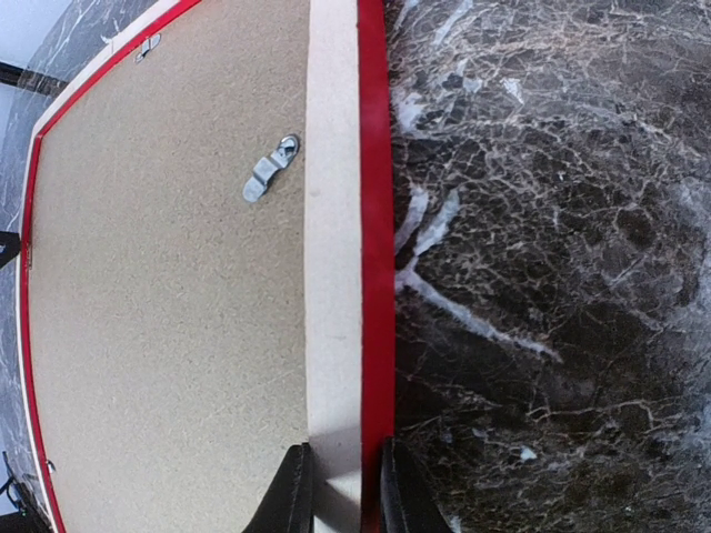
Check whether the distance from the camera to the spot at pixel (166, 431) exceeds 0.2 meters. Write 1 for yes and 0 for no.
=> 0
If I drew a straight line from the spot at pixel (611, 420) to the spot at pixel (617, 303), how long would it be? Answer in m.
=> 0.029 meters
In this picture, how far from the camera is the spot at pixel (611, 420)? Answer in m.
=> 0.072 meters
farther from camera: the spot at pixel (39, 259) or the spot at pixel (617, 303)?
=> The spot at pixel (39, 259)
